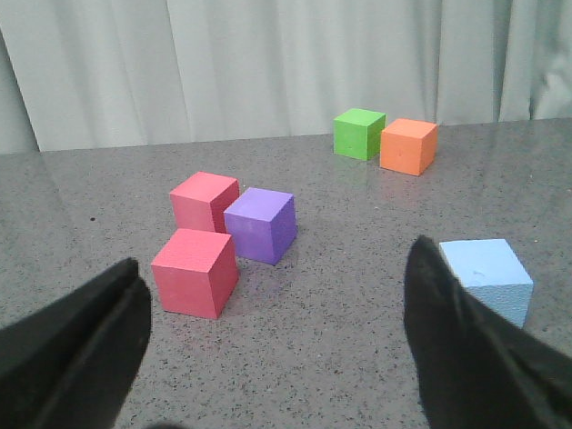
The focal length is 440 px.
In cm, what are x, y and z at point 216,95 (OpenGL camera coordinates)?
(-12.1, 20.7, -77.2)

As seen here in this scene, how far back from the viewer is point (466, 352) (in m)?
0.09

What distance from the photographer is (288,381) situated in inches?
14.90

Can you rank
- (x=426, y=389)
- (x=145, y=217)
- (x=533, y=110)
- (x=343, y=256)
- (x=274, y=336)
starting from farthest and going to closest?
(x=533, y=110), (x=145, y=217), (x=343, y=256), (x=274, y=336), (x=426, y=389)

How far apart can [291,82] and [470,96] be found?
1.007 ft

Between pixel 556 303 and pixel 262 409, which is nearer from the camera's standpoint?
pixel 262 409

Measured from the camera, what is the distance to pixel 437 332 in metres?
0.10

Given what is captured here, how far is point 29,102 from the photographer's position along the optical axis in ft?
2.58

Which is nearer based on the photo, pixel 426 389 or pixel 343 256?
pixel 426 389

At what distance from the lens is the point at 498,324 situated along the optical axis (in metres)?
0.08

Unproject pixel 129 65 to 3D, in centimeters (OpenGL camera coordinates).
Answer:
(-26.4, 25.1, -74.6)

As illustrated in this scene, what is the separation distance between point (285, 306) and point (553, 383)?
391 millimetres

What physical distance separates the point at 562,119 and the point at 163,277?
2.361 feet

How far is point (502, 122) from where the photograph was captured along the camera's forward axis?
78.1 centimetres

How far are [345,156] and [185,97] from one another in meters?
0.30

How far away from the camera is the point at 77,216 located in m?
0.63

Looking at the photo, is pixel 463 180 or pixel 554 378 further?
pixel 463 180

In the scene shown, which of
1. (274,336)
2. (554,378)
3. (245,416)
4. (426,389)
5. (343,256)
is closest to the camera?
(554,378)

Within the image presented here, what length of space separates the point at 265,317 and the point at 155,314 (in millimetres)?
112

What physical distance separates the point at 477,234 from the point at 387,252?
111mm

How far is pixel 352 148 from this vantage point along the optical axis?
0.70 metres

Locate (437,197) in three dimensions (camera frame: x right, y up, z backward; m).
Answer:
(0.202, 0.023, -0.594)

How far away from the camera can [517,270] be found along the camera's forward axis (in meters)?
0.38
